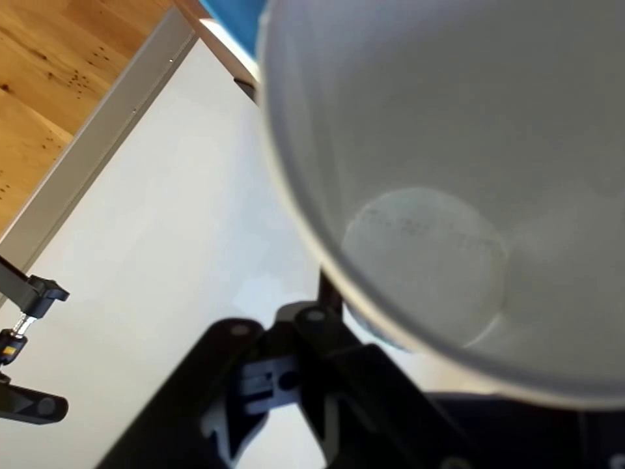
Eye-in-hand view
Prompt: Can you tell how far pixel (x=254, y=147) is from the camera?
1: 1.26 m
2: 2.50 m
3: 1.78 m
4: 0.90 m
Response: 3: 1.78 m

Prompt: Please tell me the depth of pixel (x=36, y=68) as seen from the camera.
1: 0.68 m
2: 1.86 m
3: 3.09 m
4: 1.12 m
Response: 2: 1.86 m

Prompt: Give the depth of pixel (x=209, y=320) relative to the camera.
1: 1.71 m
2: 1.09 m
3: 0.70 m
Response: 1: 1.71 m

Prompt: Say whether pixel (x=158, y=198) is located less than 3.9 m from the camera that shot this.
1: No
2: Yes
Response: 2: Yes

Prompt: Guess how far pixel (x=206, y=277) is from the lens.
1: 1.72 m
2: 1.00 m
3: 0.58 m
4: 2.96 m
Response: 1: 1.72 m

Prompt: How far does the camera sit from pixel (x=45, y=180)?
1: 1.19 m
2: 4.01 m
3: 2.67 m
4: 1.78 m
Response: 4: 1.78 m

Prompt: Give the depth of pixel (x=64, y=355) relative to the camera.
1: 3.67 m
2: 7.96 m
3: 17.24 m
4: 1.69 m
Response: 4: 1.69 m

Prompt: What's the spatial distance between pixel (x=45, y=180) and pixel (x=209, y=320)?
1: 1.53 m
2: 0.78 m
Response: 2: 0.78 m

